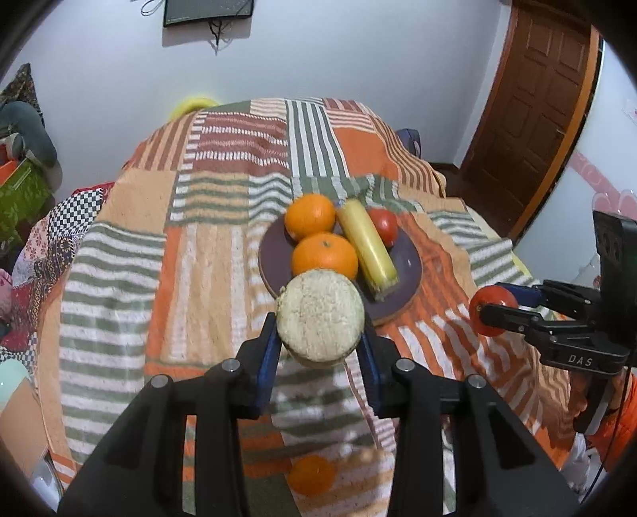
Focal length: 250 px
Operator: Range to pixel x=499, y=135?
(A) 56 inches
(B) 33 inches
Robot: A
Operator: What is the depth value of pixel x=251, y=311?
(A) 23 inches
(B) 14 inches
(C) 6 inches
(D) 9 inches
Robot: D
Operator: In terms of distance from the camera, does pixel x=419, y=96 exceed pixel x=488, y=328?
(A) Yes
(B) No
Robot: A
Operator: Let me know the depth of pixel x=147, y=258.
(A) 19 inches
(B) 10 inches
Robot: B
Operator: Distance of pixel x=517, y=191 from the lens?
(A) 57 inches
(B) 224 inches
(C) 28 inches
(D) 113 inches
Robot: A
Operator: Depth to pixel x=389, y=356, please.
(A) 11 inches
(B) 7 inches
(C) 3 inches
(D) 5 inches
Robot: C
